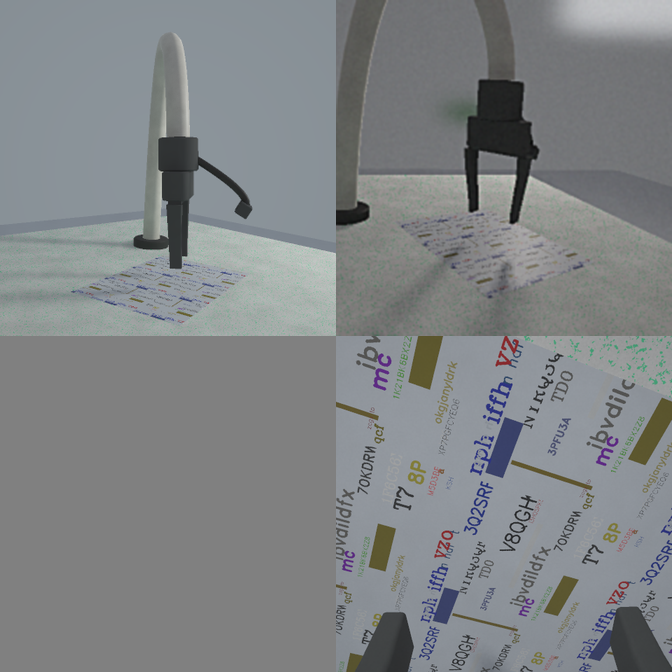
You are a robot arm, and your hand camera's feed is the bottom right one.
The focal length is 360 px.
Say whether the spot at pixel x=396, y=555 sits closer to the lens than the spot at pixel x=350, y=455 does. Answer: No
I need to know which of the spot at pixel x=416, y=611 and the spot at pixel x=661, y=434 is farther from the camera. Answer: Probably the spot at pixel x=416, y=611.
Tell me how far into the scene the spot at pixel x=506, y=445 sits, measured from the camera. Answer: Approximately 14.0 cm.
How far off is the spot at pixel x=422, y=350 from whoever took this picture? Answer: 12.3 cm, roughly.
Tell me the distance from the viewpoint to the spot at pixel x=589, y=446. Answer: Somewhere near 14.0 cm.
